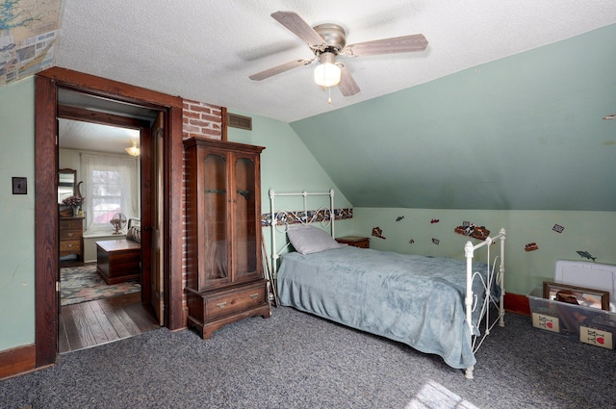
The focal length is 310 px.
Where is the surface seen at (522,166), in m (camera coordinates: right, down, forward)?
(2.05, -0.36, 2.98)

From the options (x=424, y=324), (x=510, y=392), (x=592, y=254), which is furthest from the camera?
(x=592, y=254)

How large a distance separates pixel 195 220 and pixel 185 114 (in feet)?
3.56

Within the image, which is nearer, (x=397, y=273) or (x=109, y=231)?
(x=397, y=273)

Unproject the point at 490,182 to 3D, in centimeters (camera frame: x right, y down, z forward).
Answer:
(195, -24, 331)

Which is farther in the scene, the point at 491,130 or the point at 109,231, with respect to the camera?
the point at 109,231

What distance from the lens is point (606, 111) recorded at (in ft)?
7.45

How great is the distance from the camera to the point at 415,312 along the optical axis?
250cm

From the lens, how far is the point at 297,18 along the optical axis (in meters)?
1.41

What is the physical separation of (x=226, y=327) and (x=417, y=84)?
9.36ft

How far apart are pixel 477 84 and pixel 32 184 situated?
3514 millimetres

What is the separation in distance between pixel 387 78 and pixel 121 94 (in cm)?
229

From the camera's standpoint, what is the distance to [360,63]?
7.55 feet

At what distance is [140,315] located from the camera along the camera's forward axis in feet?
11.1

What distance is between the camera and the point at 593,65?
6.76 ft

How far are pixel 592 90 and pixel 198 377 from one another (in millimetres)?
3437

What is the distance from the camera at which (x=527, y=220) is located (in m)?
3.40

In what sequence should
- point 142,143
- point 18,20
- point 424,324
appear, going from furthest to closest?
point 142,143 → point 424,324 → point 18,20

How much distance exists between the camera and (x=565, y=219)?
3.19 m

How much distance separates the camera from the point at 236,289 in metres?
3.02

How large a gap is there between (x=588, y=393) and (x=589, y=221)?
1804 mm

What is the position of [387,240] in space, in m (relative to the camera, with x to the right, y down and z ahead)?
(1.18, 0.53, 4.61)

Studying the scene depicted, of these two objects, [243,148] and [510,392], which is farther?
[243,148]
